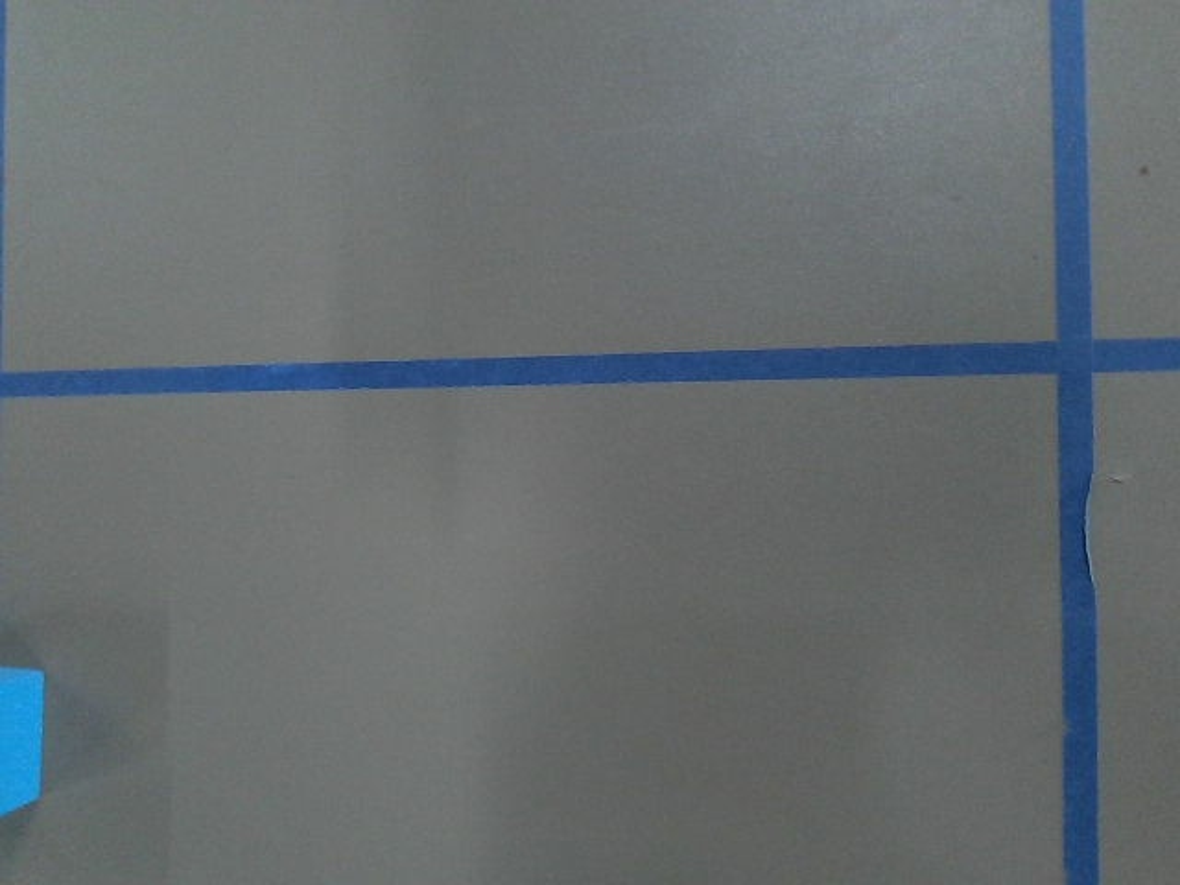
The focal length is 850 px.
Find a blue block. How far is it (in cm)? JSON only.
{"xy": [23, 686], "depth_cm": 31.7}
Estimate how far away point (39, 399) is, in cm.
33.1
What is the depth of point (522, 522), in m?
0.294
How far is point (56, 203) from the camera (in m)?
0.333
